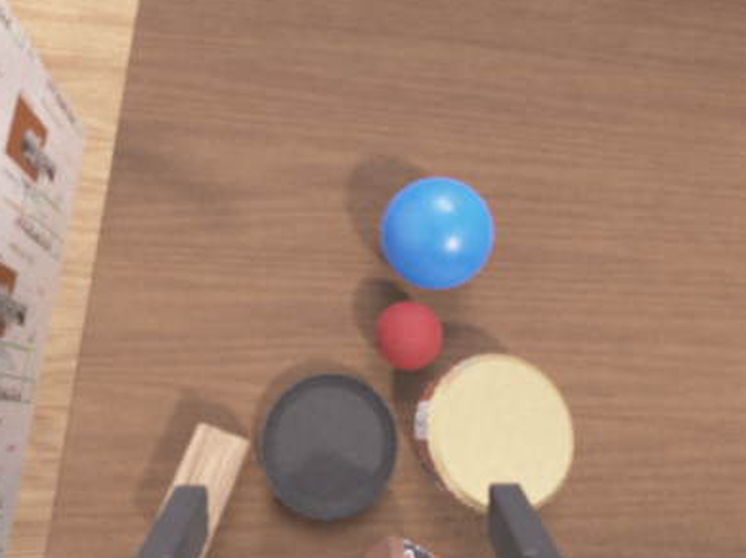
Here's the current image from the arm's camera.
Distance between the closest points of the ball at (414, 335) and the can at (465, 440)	0.011 m
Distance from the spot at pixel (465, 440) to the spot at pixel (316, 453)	0.084 m
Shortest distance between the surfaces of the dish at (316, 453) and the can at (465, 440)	0.012 m
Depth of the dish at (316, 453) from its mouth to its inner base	0.009 m
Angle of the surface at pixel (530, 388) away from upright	90°
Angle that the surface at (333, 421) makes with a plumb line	90°
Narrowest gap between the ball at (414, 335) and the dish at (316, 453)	0.017 m
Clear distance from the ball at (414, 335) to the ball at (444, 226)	0.011 m
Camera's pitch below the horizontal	71°
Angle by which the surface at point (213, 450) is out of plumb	90°
